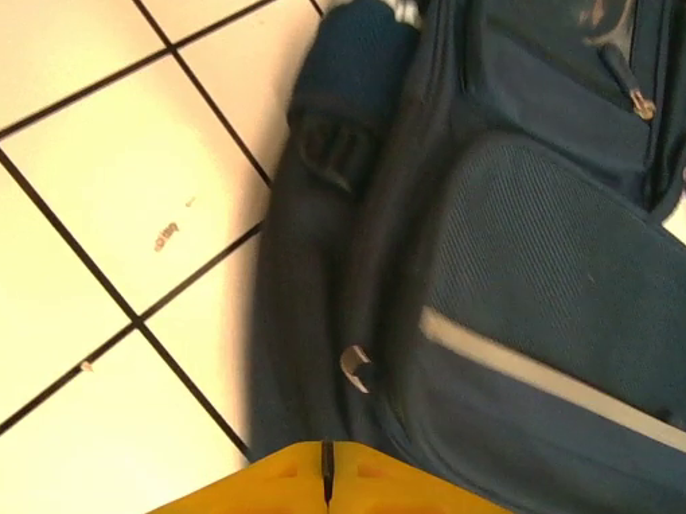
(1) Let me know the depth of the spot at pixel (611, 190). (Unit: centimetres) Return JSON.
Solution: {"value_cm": 26.9}
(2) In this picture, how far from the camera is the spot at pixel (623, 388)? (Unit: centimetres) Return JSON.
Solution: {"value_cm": 25.9}
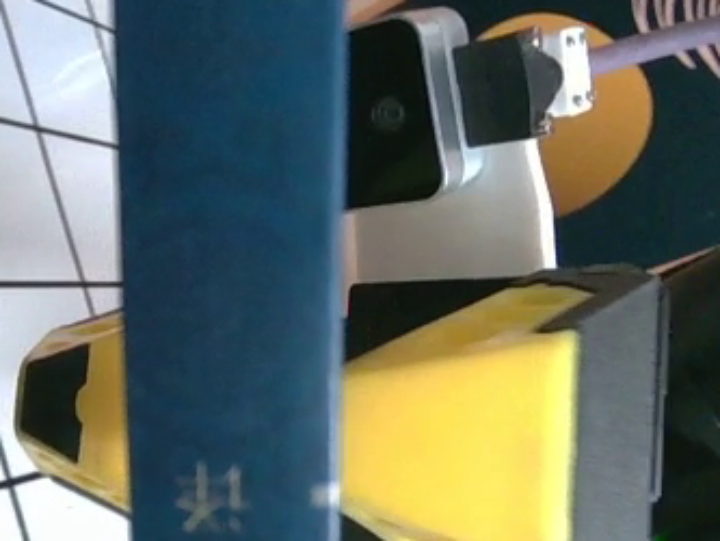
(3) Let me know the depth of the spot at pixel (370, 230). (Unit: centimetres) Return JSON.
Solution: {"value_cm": 20.9}
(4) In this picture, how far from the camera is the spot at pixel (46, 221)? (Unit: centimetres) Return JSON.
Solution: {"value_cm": 47.3}
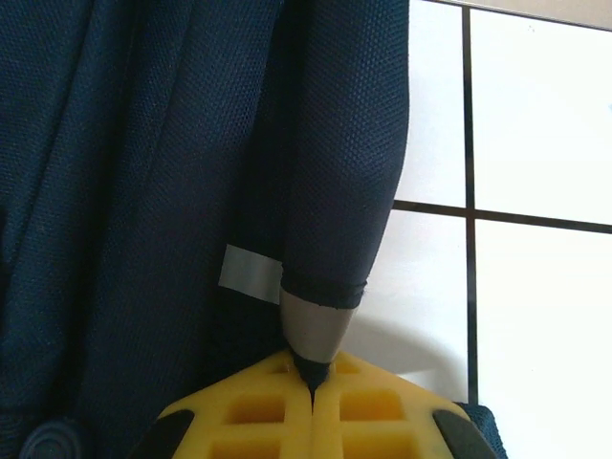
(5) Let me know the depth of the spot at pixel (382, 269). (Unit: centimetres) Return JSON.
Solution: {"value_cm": 14.2}
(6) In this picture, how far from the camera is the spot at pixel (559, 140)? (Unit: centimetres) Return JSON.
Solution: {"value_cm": 16.2}
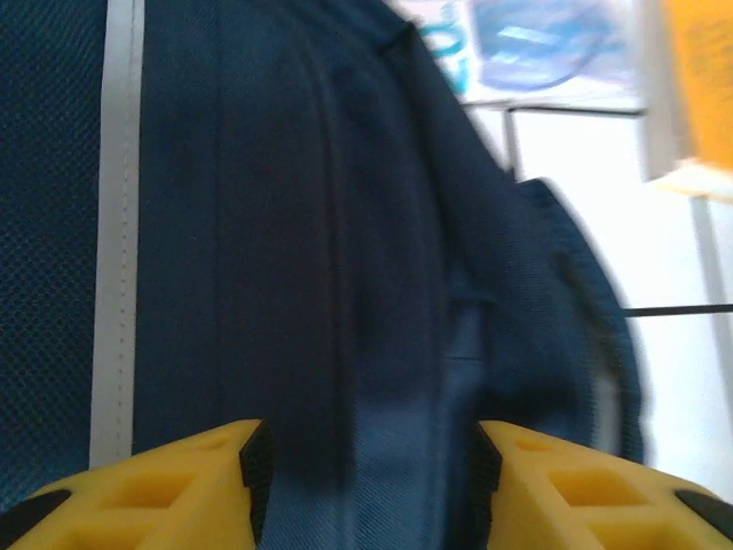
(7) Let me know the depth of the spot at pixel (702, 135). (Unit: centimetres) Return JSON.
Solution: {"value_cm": 20.4}
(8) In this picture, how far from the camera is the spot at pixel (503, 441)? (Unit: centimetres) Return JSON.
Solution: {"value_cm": 8.0}
